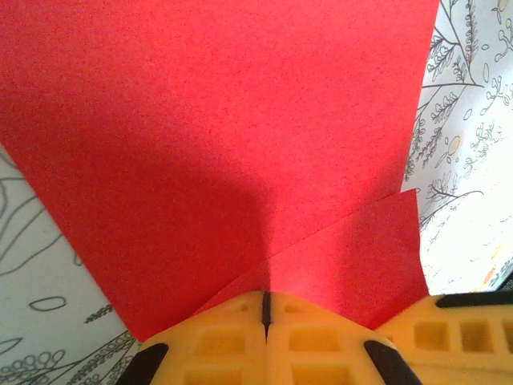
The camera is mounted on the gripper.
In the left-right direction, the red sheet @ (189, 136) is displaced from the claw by 0.6 inches left.
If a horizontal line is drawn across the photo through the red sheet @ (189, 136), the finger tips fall below it.
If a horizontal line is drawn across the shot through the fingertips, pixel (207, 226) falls above it.
